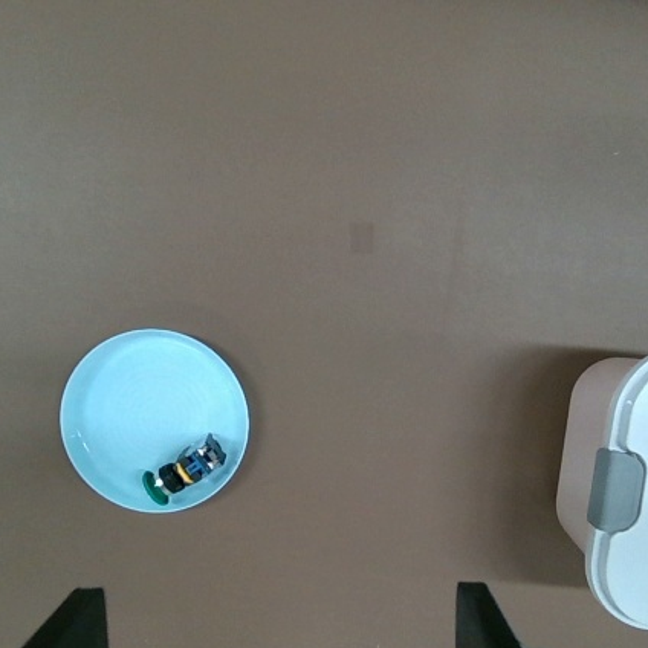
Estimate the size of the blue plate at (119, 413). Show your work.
Real size ≈ 18.7 cm
Edges: (60, 421), (249, 421)
Size in pixels = 249 - 60 = 189 px
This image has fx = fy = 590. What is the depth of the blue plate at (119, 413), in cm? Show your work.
Distance from the camera = focal length × real size / size in pixels = 590 × 18.7 / 189 = 58.4 cm
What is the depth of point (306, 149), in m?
0.57
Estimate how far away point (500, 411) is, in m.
0.60
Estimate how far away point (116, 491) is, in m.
0.59
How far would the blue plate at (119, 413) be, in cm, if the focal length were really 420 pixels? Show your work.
Distance from the camera = focal length × real size / size in pixels = 420 × 18.7 / 189 = 41.6 cm
